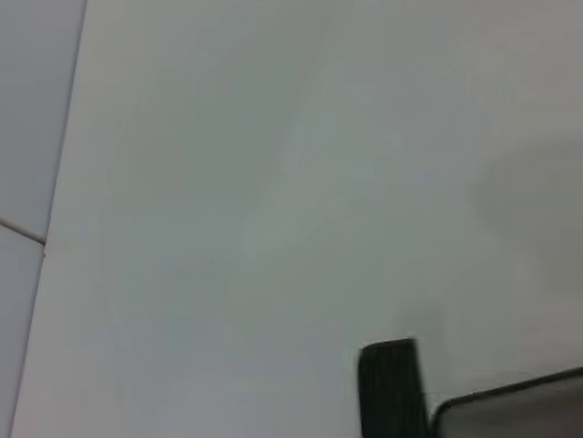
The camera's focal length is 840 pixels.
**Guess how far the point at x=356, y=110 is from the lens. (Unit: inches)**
14 in

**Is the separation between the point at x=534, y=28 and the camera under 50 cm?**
Yes

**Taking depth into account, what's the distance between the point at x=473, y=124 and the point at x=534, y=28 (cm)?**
4 cm

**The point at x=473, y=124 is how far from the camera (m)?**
0.33 m

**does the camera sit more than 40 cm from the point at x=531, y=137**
No

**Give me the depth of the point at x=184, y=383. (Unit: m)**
0.36 m

